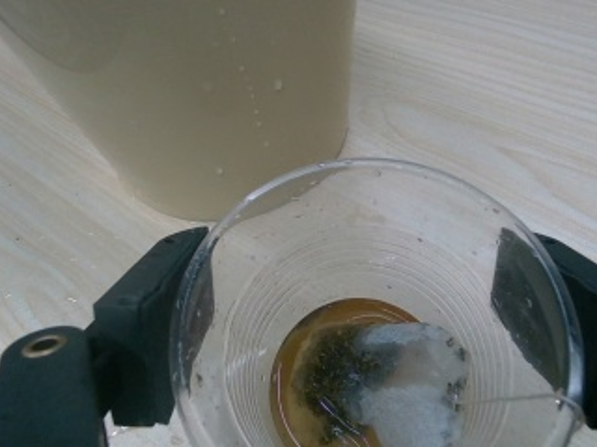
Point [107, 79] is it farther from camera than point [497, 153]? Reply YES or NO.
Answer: NO
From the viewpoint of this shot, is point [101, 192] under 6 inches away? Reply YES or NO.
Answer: NO
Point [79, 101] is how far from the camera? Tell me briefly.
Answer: The distance between the lens and point [79, 101] is 5.9 inches.
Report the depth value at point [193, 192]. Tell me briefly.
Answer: In this image, the depth of point [193, 192] is roughly 7.4 inches.
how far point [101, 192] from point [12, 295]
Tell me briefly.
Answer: As the crow flies, point [101, 192] to point [12, 295] is 2.6 inches.
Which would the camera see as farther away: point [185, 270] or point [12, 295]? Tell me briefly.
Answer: Of point [185, 270] and point [12, 295], the camera is farther from point [12, 295].
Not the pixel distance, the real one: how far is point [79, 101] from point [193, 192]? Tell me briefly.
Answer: In the real scene, point [79, 101] and point [193, 192] are separated by 2.3 inches, point to point.
